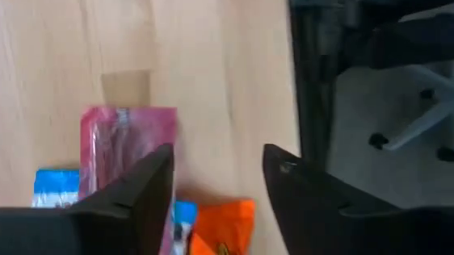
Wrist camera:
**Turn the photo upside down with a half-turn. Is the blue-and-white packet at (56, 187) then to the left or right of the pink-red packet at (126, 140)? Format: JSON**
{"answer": "right"}

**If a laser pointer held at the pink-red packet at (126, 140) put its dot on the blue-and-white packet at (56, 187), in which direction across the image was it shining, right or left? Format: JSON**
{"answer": "left"}

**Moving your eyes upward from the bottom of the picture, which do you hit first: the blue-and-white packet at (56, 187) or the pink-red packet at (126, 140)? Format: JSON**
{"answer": "the blue-and-white packet"}

